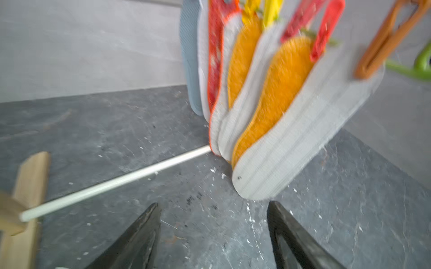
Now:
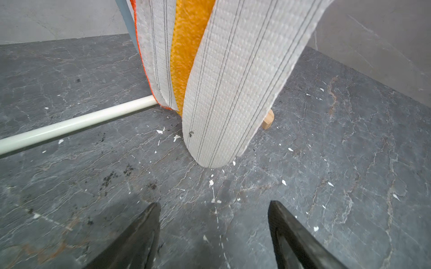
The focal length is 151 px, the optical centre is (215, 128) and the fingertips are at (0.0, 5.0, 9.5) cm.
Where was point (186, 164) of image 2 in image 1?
[231, 195]
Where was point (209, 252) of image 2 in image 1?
[251, 249]
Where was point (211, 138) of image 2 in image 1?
[256, 181]
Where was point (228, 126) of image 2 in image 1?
[272, 174]
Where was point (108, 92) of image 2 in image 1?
[175, 138]
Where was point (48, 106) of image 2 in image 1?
[141, 146]
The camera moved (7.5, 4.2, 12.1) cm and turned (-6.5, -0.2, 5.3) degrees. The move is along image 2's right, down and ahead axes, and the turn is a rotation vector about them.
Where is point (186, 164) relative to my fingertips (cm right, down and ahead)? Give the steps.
In image 1: (231, 195)
Lens distortion: small
With the camera's turn undone = (231, 195) rotated by (6.5, 0.2, -5.3) degrees = (236, 174)
Shift in x = 236 − 186 = 50 px
Pixels from centre = 236 − 215 = 21 px
Depth = (focal length × move right − pixels from centre × move ahead) ÷ shift = (151 × 7.5 − 21 × 12.1) ÷ 50 = (1132.5 − 254.1) ÷ 50 = 878.4 ÷ 50 = 17.6 cm
Right of the camera ≈ -3.4 cm
Down from the camera ≈ 3.9 cm
Offset = (right, down, depth) − fingertips = (-3.4, 3.9, 17.6) − (0.0, 5.0, 9.5) = (-3.4, -1.1, 8.1) cm
Between the fingers? no
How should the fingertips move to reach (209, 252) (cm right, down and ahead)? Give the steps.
In image 1: (251, 249)
Lens distortion: small
With the camera's turn undone = (251, 249) rotated by (6.5, 0.2, -5.3) degrees = (258, 220)
Shift in x = 258 − 209 = 49 px
Pixels from centre = 258 − 215 = 43 px
Depth = (focal length × move right − pixels from centre × move ahead) ÷ shift = (151 × 7.5 − 43 × 12.1) ÷ 49 = (1132.5 − 520.3) ÷ 49 = 612.2 ÷ 49 = 12.5 cm
Right of the camera ≈ -0.5 cm
Down from the camera ≈ 9.7 cm
Offset = (right, down, depth) − fingertips = (-0.5, 9.7, 12.5) − (0.0, 5.0, 9.5) = (-0.5, 4.7, 3.0) cm
Between the fingers? no
